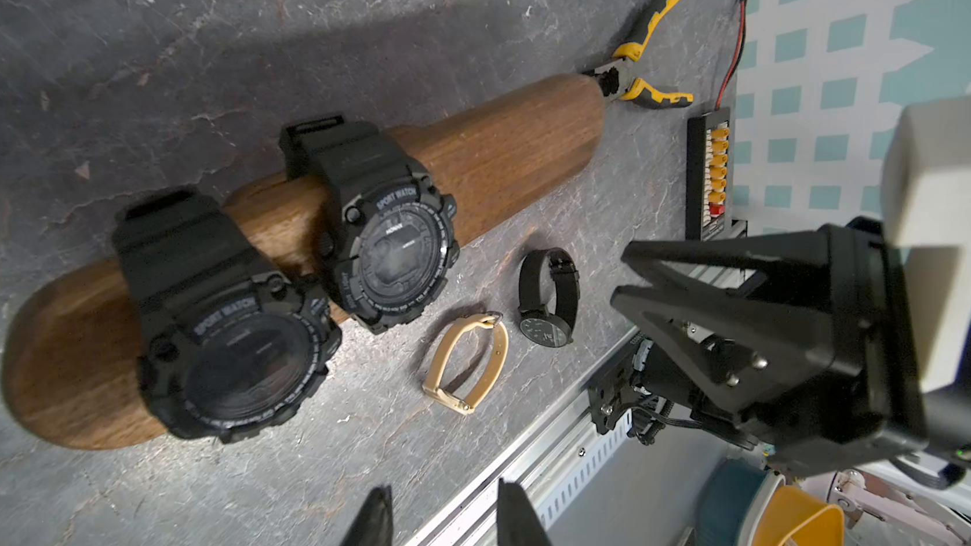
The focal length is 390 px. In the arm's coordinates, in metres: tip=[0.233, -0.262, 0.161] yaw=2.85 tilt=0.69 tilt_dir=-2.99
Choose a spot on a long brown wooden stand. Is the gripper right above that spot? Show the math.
Long brown wooden stand: pixel (519, 138)
Where the gripper would land: (280, 347)
Gap right in the picture ≈ 0.087 m
Gap up in the picture ≈ 0.097 m
Picture right, in the arm's axes = (cos(yaw), sin(yaw)) = (cos(2.85), sin(2.85)) = (-0.958, 0.287)
Picture up, in the arm's axes = (-sin(yaw), cos(yaw)) = (-0.287, -0.958)
Move = gap right × picture right + gap up × picture up = 0.087 × (-0.958, 0.287) + 0.097 × (-0.287, -0.958) = (-0.111, -0.068) m
Goal = tip + move = (0.233, -0.262) + (-0.111, -0.068) = (0.122, -0.330) m
Length of the move = √((-0.111)² + (-0.068)²) = 0.130 m
Lined up (within 0.02 m)? 0.130 ≥ 0.02, so no
